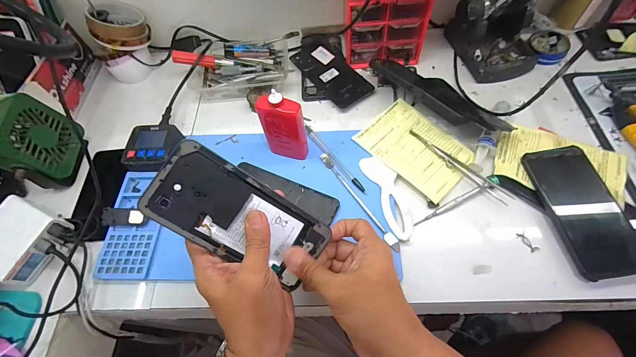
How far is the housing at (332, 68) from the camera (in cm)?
53.1
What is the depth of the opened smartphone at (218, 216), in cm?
28.5
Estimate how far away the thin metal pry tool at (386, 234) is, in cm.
40.7
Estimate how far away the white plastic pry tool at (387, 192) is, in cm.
40.8
